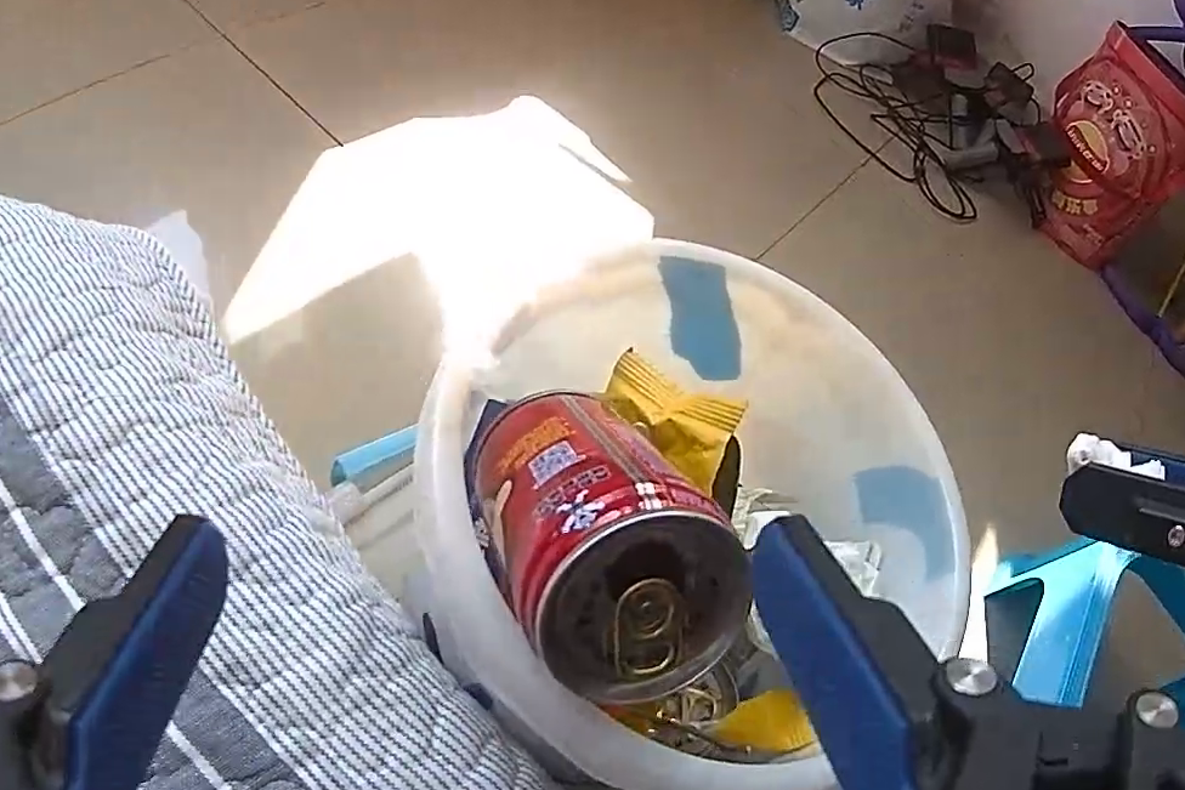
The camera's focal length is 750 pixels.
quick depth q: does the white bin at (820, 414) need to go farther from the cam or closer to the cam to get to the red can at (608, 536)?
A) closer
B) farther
A)
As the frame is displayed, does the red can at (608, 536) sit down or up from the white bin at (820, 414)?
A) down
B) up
A)
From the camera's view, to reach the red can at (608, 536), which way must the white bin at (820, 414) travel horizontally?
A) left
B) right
A)
